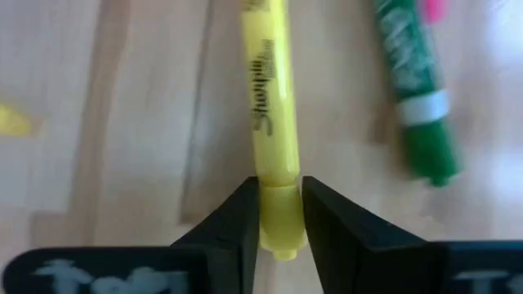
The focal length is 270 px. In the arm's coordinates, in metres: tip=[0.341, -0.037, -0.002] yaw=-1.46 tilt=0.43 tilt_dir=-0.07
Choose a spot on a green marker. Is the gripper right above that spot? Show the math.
Green marker: pixel (423, 107)
Where the gripper would land: (285, 189)
Gap right in the picture ~ 0.056 m
Gap up in the picture ~ 0.034 m
Picture right, in the arm's axes = (cos(yaw), sin(yaw)) = (cos(-1.46), sin(-1.46)) = (0.111, -0.994)
Picture up, in the arm's axes = (-sin(yaw), cos(yaw)) = (0.994, 0.111)
Move = gap right * picture right + gap up * picture up = 0.056 * (0.111, -0.994) + 0.034 * (0.994, 0.111) = (0.040, -0.052) m
Target = tip + move = (0.341, -0.037) + (0.040, -0.052) = (0.381, -0.089) m
Distance to move = sqrt(0.040**2 + (-0.052)**2) = 0.066 m
Lined up (within 0.02 m)? 0.066 >= 0.02, so no
